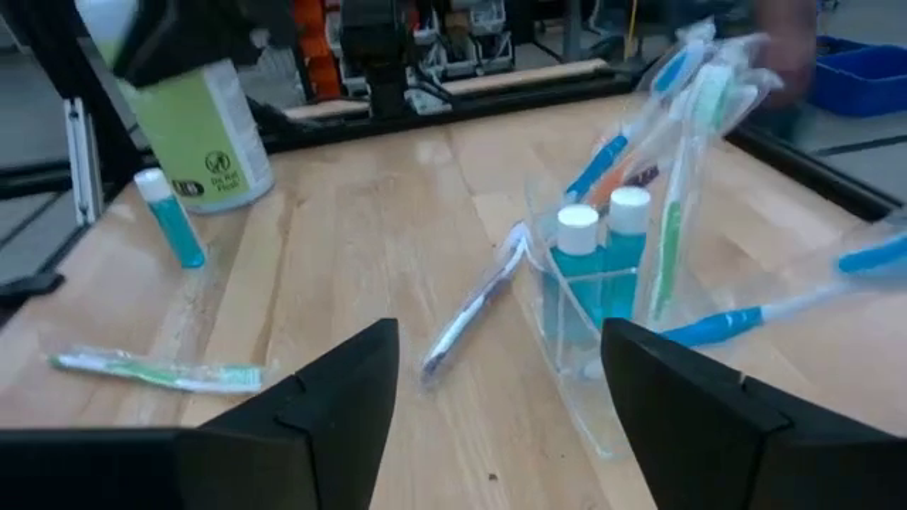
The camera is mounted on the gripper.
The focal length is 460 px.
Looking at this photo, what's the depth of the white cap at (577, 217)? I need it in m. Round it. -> 0.25
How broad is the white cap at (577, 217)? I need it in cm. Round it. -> 2
